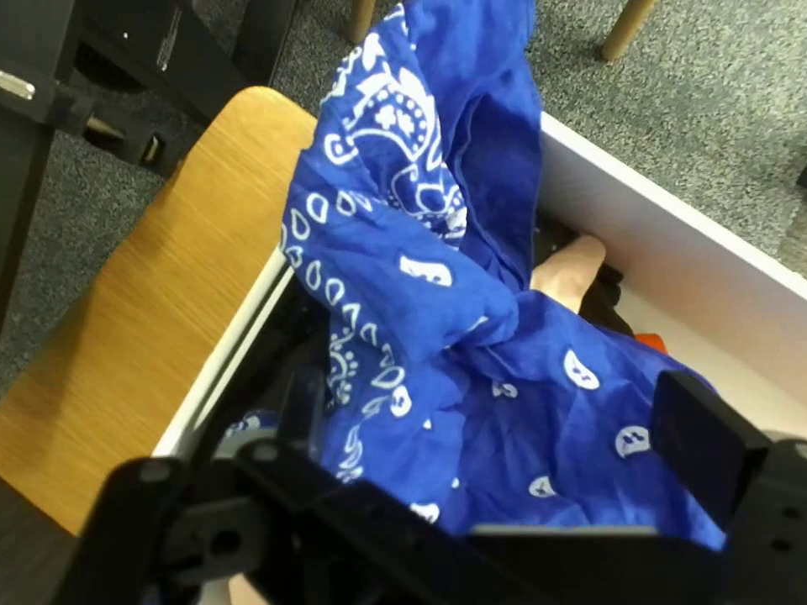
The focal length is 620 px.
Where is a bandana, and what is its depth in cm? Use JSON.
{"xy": [506, 361], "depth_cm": 25.6}
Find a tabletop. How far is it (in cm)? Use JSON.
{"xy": [161, 311], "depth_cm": 39.5}
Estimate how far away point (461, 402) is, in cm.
26.7
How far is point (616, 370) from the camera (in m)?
0.260
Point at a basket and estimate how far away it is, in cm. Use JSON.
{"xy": [683, 260], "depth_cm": 29.0}
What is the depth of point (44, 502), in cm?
40.8
